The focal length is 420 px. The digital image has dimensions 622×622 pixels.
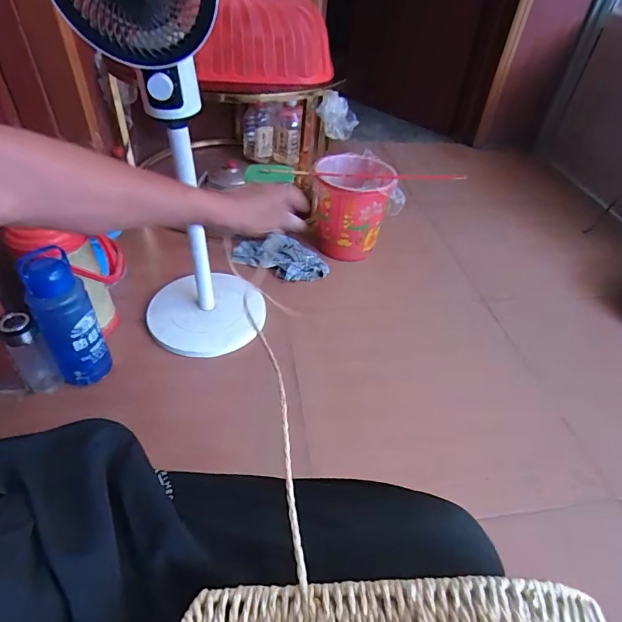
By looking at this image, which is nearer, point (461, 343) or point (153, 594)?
point (153, 594)

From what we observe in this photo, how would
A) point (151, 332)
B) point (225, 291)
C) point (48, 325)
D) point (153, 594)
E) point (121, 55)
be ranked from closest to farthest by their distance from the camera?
point (153, 594) < point (121, 55) < point (48, 325) < point (151, 332) < point (225, 291)

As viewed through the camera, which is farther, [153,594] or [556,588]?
[153,594]

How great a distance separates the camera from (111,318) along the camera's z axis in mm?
1054

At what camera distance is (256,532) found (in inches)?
11.91

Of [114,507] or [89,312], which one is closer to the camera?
[114,507]

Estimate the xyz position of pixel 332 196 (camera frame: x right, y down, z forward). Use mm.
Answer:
(62, -327, 1188)

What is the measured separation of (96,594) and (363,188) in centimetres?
106.1

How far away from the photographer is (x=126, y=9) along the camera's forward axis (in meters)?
0.560

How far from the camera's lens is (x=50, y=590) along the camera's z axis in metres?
0.280

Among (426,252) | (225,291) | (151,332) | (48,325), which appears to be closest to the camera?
(48,325)

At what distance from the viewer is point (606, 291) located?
1307 mm

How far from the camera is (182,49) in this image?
1.975 ft

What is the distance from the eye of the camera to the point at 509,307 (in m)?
1.339

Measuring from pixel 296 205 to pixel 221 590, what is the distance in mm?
505

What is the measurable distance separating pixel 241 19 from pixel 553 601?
121.9 cm

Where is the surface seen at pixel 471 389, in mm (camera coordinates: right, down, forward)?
(362, 177, 941)

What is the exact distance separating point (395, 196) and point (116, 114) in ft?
2.891

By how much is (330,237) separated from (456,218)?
2.071ft

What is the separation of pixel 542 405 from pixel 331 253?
74.5 centimetres

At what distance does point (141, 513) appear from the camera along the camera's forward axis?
0.318m

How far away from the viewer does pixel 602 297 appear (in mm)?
1306

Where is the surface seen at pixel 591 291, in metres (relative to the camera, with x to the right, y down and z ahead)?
(0.888, -0.063, 1.321)
